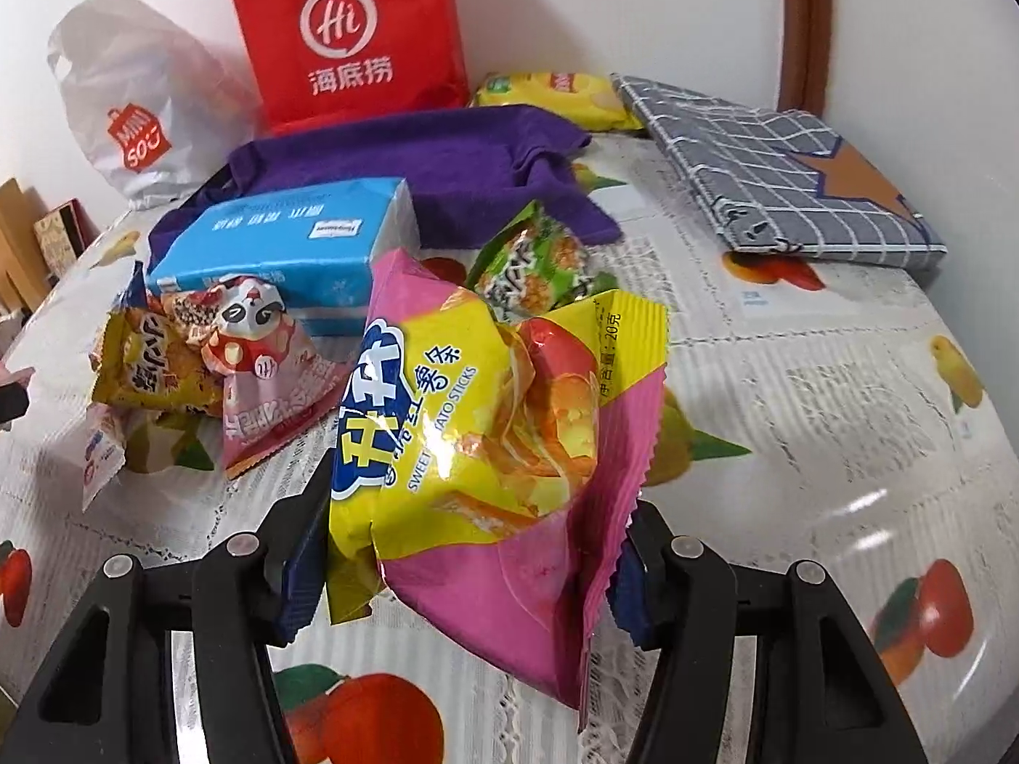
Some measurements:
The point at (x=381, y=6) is 15.8 cm above the table.
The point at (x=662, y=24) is 11.5 cm above the table.
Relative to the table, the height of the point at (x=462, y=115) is 2.9 cm.
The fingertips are 4.3 cm off the table.
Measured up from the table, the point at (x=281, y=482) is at 0.0 cm.
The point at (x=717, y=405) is 0.0 cm above the table.
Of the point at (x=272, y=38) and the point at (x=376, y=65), the point at (x=376, y=65) is lower.
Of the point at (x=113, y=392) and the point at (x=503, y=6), the point at (x=503, y=6) is higher.
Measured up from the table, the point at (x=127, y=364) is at 5.1 cm.
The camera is 16.0 cm above the table.
